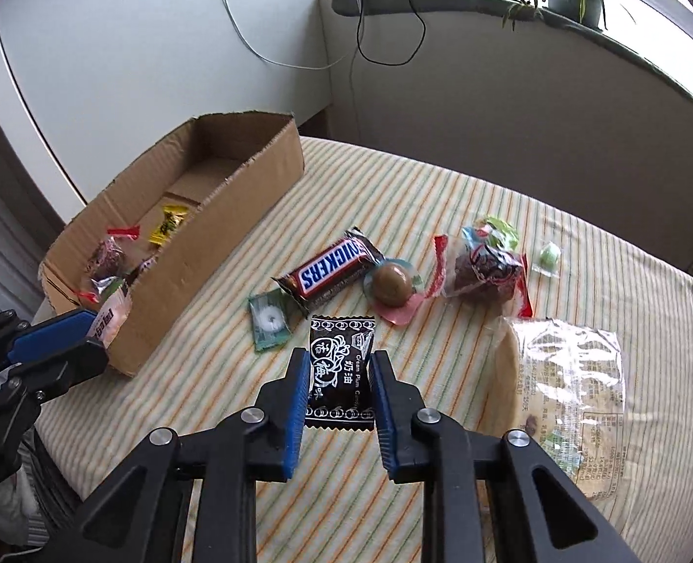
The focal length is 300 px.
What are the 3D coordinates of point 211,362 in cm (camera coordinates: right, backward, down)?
(-9.0, -18.3, 5.4)

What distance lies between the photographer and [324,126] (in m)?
0.755

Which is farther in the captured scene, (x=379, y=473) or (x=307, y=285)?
(x=307, y=285)

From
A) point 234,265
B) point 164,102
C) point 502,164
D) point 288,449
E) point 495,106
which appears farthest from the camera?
point 502,164

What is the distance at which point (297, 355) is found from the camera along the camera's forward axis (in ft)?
0.362

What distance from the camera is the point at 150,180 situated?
28.0 centimetres

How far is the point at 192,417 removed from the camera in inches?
6.33

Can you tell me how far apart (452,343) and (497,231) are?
9.4cm

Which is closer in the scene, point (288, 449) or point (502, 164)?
point (288, 449)

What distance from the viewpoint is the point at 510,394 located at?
5.24 inches

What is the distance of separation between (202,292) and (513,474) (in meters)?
0.228

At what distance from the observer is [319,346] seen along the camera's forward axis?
4.73 inches

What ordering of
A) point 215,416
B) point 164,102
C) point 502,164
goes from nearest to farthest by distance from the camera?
1. point 215,416
2. point 164,102
3. point 502,164

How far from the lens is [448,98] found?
532 millimetres

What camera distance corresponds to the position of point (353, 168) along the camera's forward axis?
29.0 centimetres

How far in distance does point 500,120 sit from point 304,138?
1.461 feet

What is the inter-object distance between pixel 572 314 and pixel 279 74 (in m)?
0.623

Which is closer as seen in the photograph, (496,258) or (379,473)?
(379,473)

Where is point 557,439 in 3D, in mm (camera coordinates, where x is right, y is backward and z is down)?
(98, -100, 73)

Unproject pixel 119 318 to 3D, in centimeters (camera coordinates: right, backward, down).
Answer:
(-9.8, -10.3, 1.6)

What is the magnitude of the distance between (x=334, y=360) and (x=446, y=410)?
8.7cm

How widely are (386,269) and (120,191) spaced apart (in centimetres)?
29.1

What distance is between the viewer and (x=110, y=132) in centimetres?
26.8
